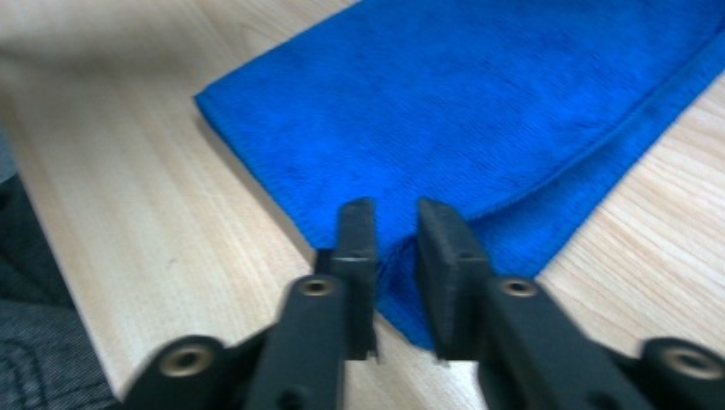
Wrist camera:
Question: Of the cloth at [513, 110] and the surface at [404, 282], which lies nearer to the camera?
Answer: I'd say the surface at [404, 282].

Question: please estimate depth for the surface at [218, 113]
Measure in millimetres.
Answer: Depth: 166 millimetres.

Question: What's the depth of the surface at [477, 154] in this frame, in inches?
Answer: 6 inches from the camera.

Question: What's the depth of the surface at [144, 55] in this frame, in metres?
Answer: Around 0.20 metres.

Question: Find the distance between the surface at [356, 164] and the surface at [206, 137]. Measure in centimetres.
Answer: That's roughly 8 centimetres.

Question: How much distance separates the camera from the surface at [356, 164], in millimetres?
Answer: 153 millimetres or so.

